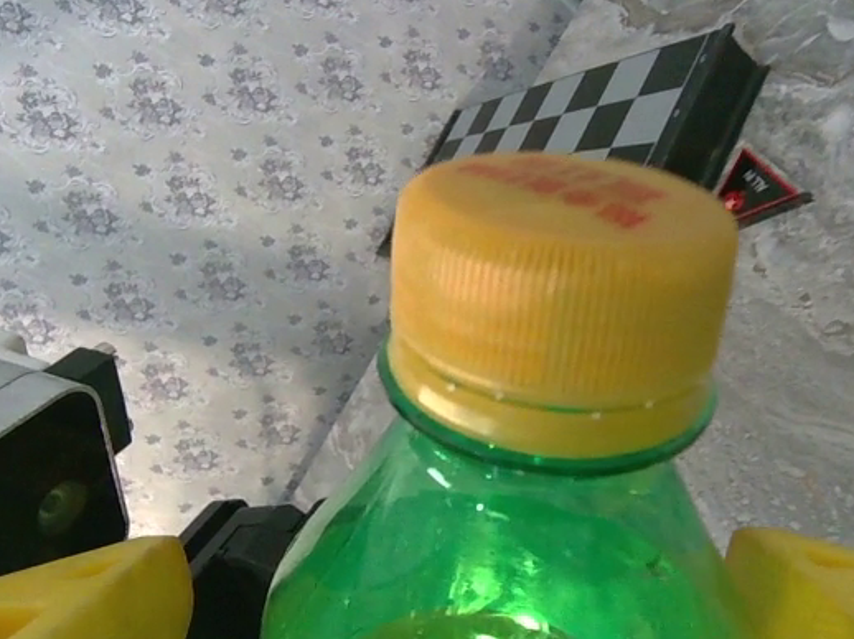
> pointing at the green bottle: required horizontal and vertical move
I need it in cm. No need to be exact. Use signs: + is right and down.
[0, -3]
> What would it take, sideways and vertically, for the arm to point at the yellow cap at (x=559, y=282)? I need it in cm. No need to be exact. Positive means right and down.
[1, -5]
